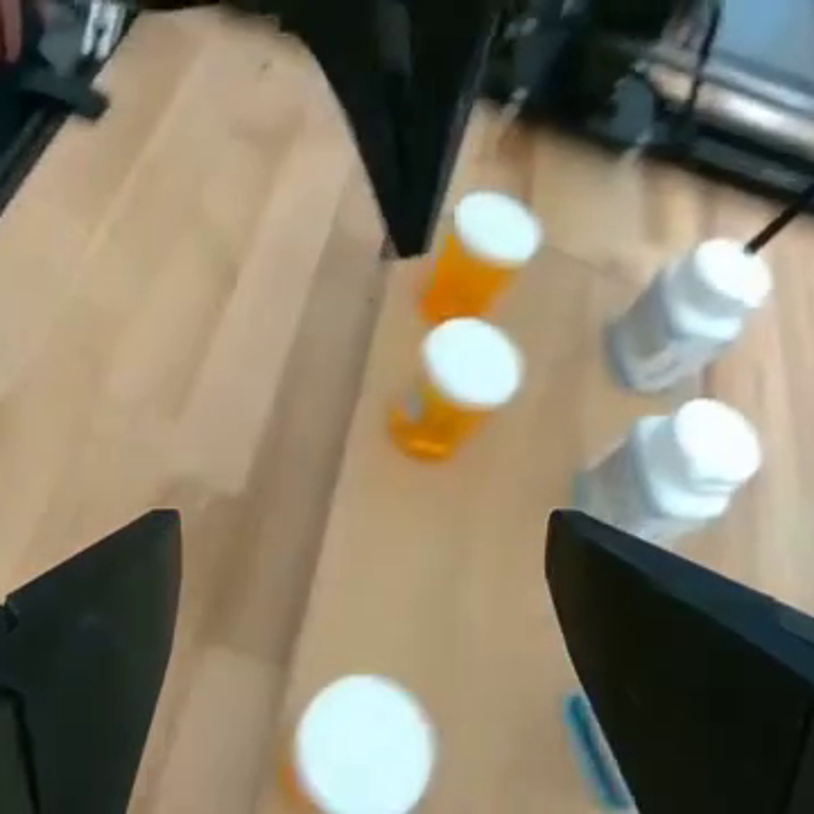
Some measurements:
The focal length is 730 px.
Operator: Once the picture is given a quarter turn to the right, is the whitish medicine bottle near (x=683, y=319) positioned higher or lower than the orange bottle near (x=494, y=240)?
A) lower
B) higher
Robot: A
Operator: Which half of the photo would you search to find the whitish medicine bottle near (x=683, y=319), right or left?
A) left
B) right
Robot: B
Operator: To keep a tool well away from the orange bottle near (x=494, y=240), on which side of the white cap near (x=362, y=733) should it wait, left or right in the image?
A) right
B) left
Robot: B
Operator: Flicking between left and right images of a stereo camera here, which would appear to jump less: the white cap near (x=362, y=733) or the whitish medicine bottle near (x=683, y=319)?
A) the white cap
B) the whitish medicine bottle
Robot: B
